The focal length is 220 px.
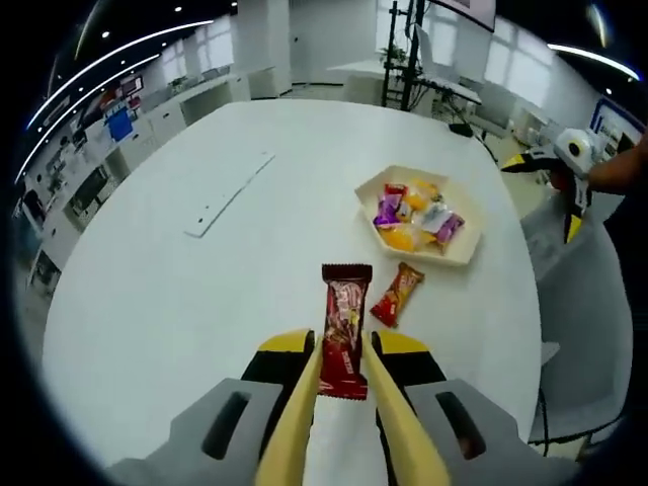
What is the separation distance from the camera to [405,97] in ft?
2.681

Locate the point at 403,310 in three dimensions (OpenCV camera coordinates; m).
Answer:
(0.077, 0.085, 0.241)

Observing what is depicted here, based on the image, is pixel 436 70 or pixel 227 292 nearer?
pixel 227 292

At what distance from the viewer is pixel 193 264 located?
27.3 centimetres

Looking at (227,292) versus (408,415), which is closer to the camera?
(408,415)

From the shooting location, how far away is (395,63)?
4.008 ft

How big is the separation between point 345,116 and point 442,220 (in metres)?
0.505

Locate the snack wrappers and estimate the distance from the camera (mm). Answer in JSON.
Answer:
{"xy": [345, 329], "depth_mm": 130}

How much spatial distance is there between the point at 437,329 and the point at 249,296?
0.780ft

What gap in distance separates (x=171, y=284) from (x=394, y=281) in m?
0.326

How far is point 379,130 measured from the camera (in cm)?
55.2

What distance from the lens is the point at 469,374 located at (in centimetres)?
18.4

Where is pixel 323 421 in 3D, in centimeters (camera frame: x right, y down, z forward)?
(-1.7, 18.7, 16.1)

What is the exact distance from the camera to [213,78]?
9.018 feet

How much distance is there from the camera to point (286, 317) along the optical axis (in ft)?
0.771

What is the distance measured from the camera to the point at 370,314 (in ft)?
0.781

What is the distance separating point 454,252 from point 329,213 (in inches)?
7.95

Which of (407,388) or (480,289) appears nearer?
(407,388)

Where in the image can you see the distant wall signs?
(119, 124)
